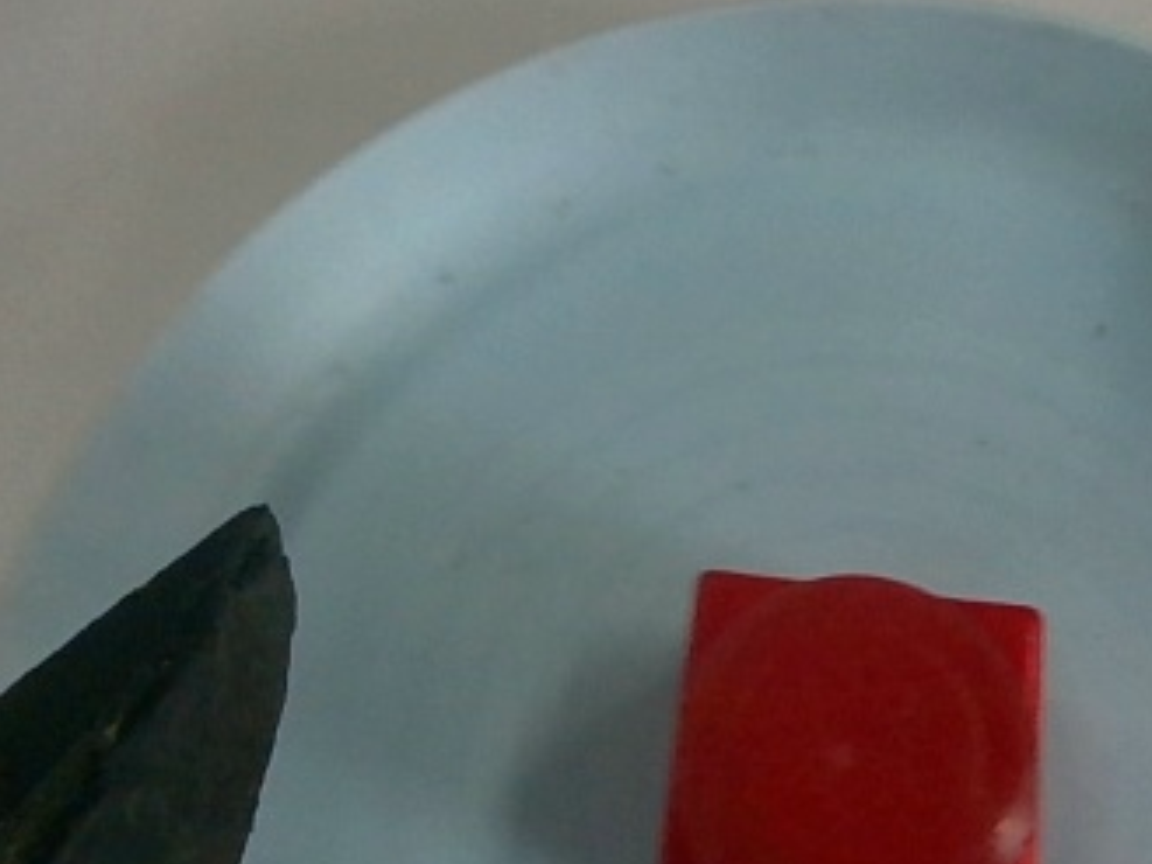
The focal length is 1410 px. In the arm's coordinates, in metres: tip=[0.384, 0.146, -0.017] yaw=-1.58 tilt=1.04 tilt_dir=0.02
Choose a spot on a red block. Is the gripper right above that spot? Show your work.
Red block: at (852, 760)
Where the gripper would land: (869, 645)
Error right in the image ~ -0.002 m
Error up in the image ~ -0.010 m
Image right, in the arm's axes = (cos(yaw), sin(yaw)) = (cos(-1.58), sin(-1.58)) = (-0.009, -1.000)
Image up, in the arm's axes = (-sin(yaw), cos(yaw)) = (1.000, -0.009)
Move = error right * image right + error up * image up = -0.002 * (-0.009, -1.000) + (-0.010) * (1.000, -0.009) = (-0.010, 0.002) m
Goal = tip + move = (0.384, 0.146) + (-0.010, 0.002) = (0.374, 0.148) m
Distance to move = sqrt((-0.010)**2 + 0.002**2) = 0.010 m
Lined up (within 0.02 m)? 0.010 < 0.02, so yes
